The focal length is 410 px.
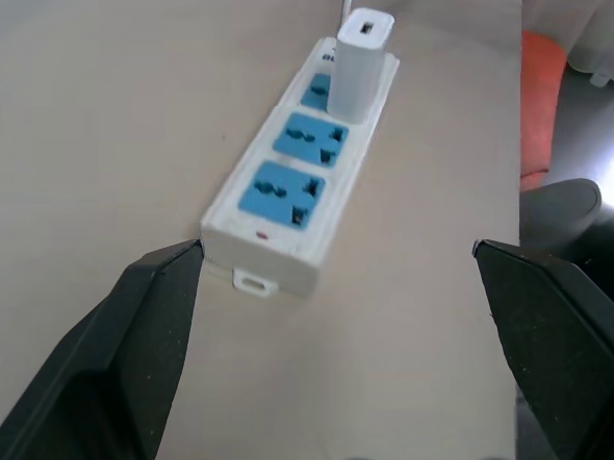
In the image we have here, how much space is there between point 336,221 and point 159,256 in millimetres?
113

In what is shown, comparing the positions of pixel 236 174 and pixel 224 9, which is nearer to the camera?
pixel 236 174

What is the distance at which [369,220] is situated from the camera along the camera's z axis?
0.23 m

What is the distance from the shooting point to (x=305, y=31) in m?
0.32

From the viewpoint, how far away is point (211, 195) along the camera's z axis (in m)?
0.23

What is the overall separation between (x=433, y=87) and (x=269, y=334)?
0.735 feet

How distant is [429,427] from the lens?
0.571 ft

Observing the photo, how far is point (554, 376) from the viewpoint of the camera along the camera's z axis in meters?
0.07

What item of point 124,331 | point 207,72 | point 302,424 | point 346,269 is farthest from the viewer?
point 207,72

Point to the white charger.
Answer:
(359, 66)

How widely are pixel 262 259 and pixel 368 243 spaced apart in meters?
0.07

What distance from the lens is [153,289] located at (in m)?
0.07

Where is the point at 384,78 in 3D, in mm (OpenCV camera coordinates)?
(50, -99, 266)

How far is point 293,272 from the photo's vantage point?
18.5 centimetres

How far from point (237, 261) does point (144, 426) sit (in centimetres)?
12.9

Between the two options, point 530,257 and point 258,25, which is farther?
point 258,25

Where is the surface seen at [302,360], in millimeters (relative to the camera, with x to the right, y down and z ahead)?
(-2, 58, 181)

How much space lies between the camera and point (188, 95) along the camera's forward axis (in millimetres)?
267
